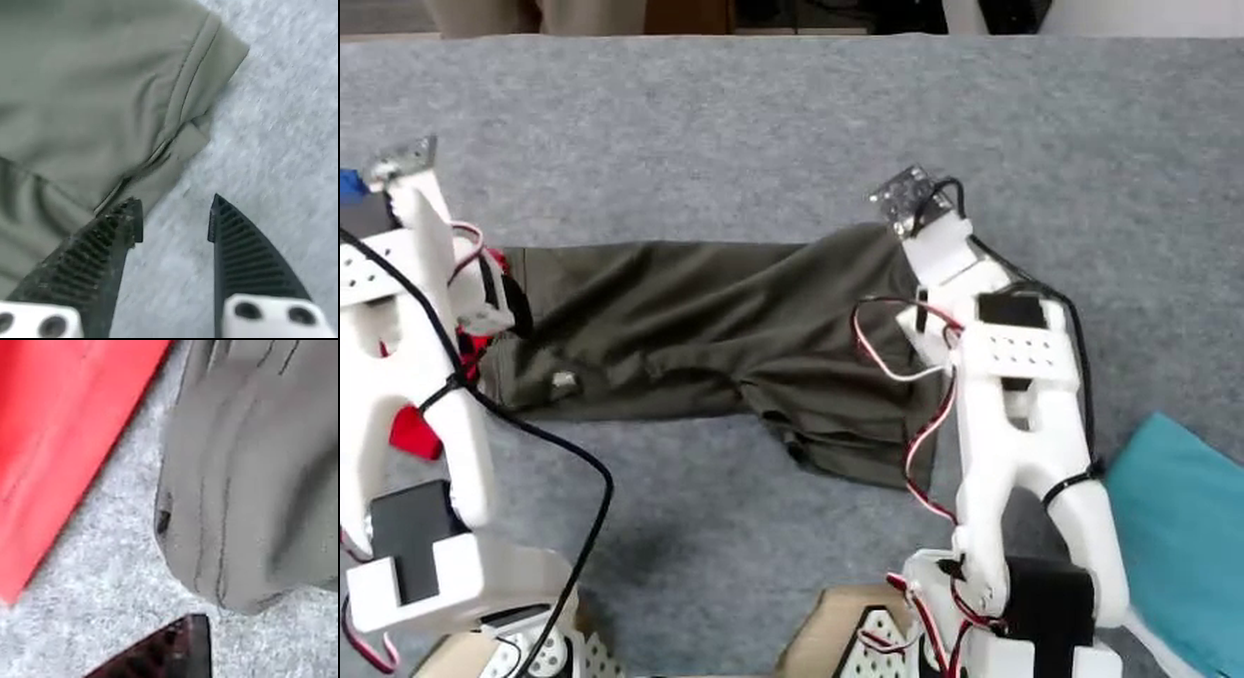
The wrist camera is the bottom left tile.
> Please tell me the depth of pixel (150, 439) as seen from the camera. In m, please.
Approx. 0.206 m.
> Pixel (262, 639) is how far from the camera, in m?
Approx. 0.227 m.
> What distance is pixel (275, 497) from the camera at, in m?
Approx. 0.184 m.
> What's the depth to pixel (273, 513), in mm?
Approx. 186 mm.
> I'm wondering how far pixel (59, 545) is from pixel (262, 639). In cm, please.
Approx. 6.9 cm.
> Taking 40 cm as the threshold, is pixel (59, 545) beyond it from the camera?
No.
